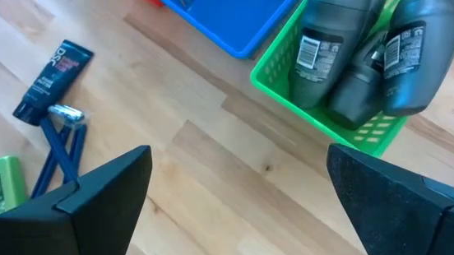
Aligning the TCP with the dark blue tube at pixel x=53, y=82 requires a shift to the left.
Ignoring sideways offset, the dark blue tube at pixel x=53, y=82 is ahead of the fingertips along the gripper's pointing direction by 7 in.
